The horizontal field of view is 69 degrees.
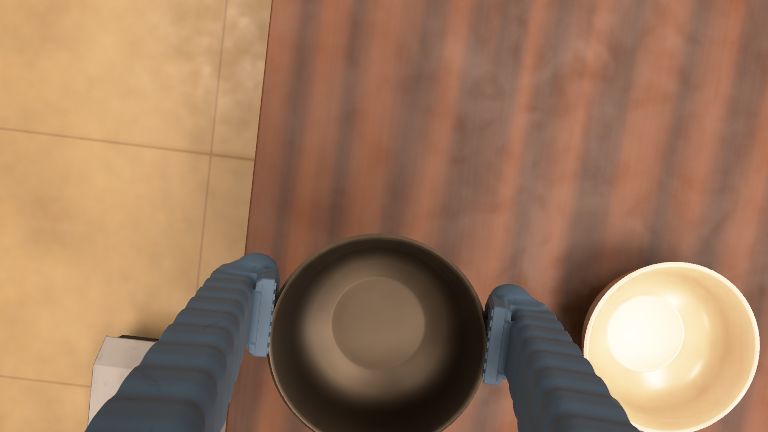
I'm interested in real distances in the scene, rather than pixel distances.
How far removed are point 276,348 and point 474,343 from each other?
10.0 centimetres

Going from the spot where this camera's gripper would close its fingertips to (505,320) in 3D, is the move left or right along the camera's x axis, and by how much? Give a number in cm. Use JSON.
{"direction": "right", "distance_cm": 5.9}

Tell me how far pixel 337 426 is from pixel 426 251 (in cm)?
10.2

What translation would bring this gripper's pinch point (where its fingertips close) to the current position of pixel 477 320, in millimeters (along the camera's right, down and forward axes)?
(49, -1, -19)

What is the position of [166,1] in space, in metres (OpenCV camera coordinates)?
(-0.468, -0.462, 1.203)

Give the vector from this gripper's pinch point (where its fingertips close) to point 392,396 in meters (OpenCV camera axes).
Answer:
(0.007, 0.047, 0.011)

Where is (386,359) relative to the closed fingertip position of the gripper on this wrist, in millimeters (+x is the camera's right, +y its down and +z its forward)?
(3, 28, 17)

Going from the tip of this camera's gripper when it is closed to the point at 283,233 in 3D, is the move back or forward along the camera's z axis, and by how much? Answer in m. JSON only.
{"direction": "forward", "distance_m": 0.087}

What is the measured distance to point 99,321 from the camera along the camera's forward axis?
4.097 feet

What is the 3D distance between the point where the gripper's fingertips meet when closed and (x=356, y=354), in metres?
0.033

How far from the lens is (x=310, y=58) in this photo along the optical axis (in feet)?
1.237

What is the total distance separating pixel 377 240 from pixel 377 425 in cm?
10.0

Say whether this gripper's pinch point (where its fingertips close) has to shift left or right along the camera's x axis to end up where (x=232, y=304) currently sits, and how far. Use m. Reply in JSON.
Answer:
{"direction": "left", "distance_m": 0.056}

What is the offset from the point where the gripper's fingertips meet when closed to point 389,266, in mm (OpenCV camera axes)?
(5, -25, 10)

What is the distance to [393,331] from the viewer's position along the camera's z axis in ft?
1.032

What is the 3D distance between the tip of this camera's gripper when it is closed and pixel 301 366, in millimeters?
51

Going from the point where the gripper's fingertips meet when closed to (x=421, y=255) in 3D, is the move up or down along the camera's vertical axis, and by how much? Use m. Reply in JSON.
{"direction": "up", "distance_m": 0.032}

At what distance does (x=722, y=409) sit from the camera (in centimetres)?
35.3

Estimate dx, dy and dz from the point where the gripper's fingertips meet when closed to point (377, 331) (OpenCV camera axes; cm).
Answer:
(-0.2, 1.2, 1.6)

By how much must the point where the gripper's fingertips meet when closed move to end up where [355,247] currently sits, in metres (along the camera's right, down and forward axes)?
(-0.013, -0.036, -0.009)
